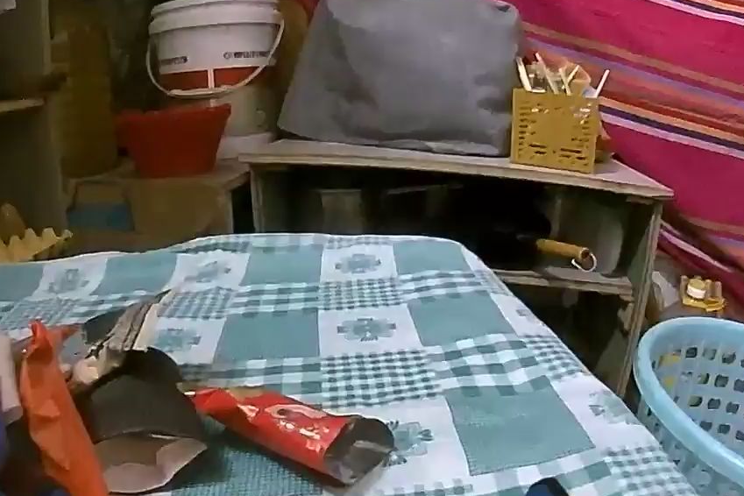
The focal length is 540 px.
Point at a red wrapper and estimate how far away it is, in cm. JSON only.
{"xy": [340, 447], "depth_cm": 25.2}
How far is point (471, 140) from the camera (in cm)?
90.2
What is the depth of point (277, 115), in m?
1.166
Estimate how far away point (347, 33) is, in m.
0.906
